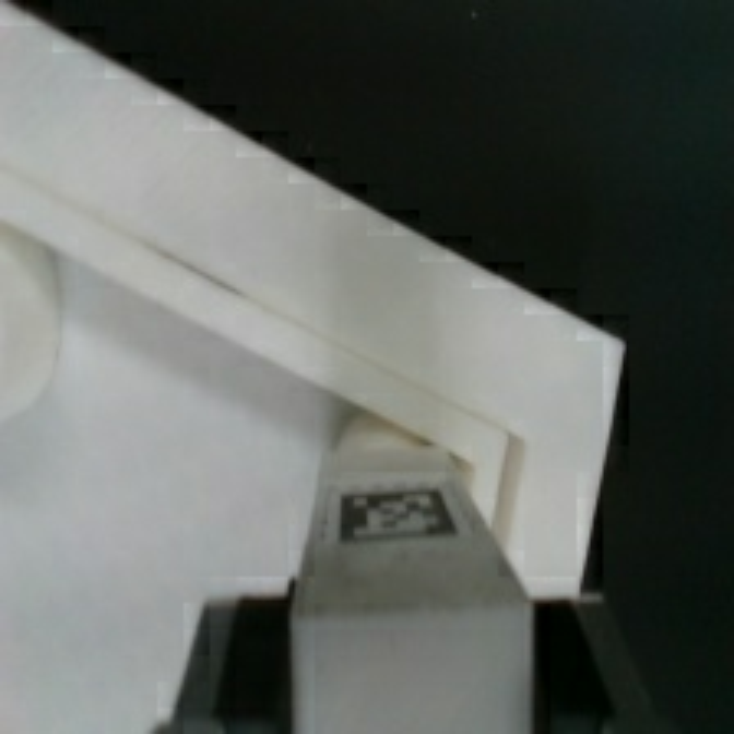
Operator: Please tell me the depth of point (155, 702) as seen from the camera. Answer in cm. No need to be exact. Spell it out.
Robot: Sixteen centimetres
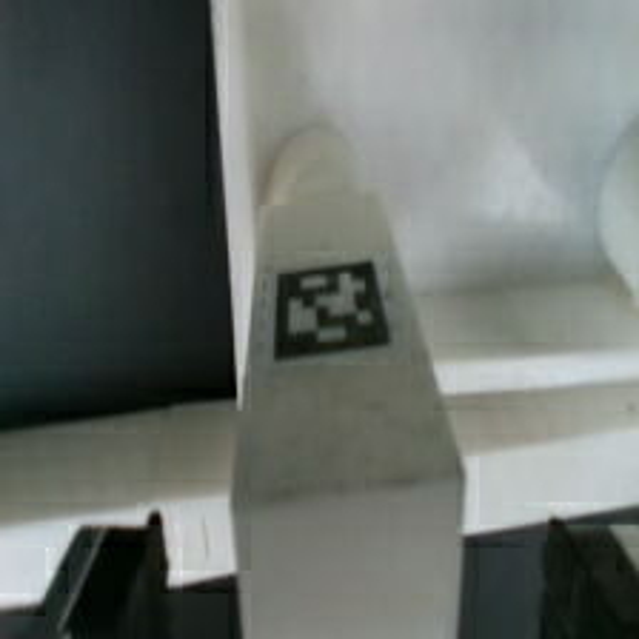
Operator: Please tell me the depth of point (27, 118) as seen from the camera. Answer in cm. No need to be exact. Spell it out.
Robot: Thirteen centimetres
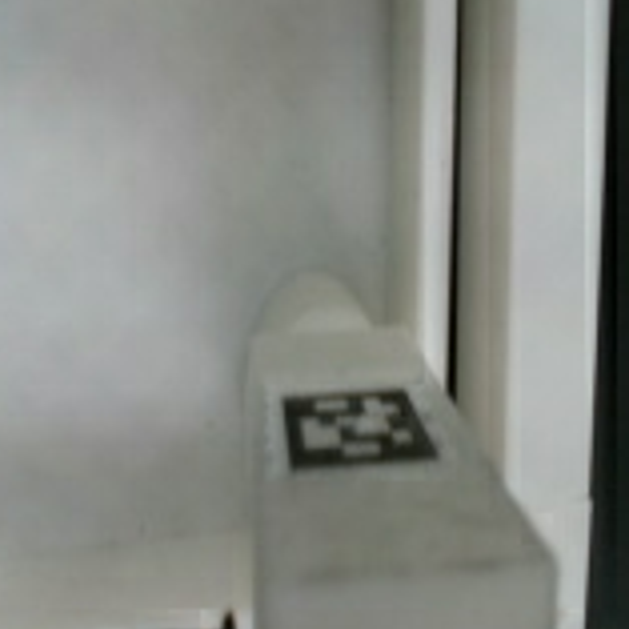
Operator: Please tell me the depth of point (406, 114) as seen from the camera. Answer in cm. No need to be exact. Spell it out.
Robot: Fourteen centimetres
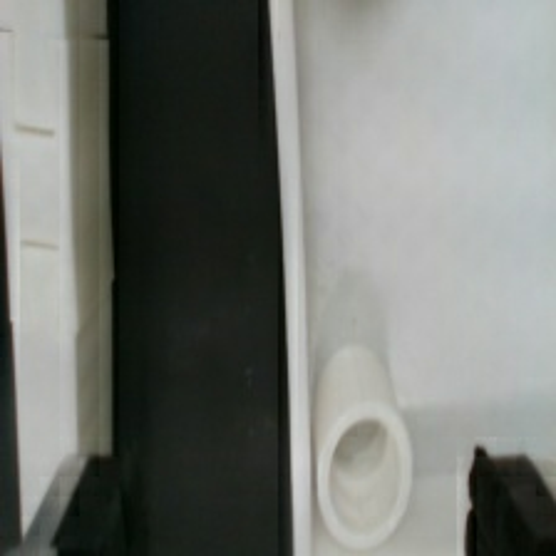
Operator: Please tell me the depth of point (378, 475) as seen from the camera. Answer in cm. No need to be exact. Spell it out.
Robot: Fifteen centimetres
